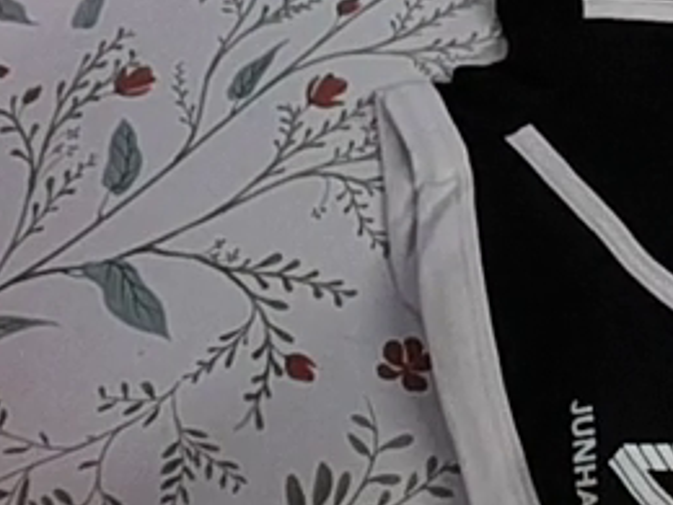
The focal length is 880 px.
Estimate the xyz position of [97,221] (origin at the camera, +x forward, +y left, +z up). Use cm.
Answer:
(29.3, 8.1, 0.9)

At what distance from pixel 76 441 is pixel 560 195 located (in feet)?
0.54

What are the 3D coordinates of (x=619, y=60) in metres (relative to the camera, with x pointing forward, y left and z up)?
(0.285, -0.096, 0.065)

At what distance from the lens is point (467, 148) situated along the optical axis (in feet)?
0.91

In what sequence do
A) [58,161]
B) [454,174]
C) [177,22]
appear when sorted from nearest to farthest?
[454,174] < [58,161] < [177,22]

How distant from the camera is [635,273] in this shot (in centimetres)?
24.9

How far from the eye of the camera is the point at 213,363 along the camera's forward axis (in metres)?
0.26

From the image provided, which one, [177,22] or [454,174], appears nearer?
[454,174]

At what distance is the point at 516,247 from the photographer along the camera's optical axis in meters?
0.25

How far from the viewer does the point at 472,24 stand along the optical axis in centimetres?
31.3

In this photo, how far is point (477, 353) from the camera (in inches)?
9.18

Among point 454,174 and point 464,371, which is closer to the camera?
point 464,371

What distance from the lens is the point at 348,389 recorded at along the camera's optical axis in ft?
0.83

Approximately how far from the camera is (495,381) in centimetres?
23.0

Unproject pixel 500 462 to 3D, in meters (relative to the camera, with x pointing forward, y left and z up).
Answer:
(0.224, -0.042, -0.055)

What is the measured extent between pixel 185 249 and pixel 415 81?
0.10 metres

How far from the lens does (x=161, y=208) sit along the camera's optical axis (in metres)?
0.29

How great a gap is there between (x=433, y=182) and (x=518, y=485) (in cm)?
9.7

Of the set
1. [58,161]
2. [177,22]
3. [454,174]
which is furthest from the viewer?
[177,22]

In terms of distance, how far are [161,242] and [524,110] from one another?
126 mm

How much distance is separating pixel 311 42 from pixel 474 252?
0.11 metres

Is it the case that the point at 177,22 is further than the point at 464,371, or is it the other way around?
the point at 177,22

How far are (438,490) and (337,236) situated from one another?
86mm
